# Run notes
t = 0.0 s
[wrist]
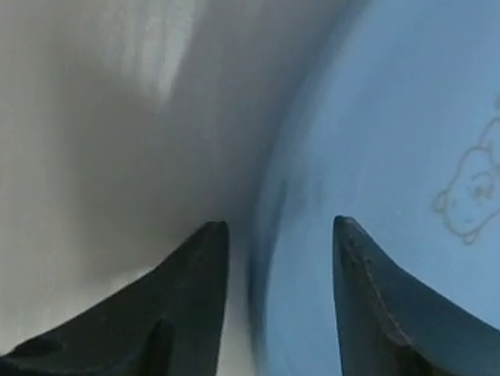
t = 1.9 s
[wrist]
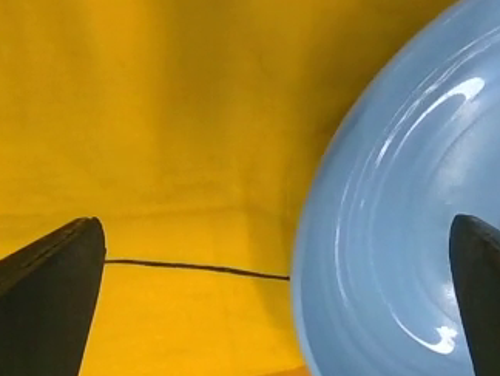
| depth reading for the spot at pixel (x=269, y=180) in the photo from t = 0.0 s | 0.153 m |
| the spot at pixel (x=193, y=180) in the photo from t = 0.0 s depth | 0.142 m |
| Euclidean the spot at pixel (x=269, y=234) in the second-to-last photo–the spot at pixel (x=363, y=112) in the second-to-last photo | 0.040 m |
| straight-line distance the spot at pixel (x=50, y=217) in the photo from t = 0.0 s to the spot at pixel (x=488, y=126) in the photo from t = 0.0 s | 0.129 m |
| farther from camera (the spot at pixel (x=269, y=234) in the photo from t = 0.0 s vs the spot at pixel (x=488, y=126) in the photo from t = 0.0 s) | the spot at pixel (x=488, y=126) in the photo from t = 0.0 s |
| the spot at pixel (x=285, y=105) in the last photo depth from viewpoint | 0.179 m |
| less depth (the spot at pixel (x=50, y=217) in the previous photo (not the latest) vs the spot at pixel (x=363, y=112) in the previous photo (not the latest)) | the spot at pixel (x=50, y=217) in the previous photo (not the latest) |
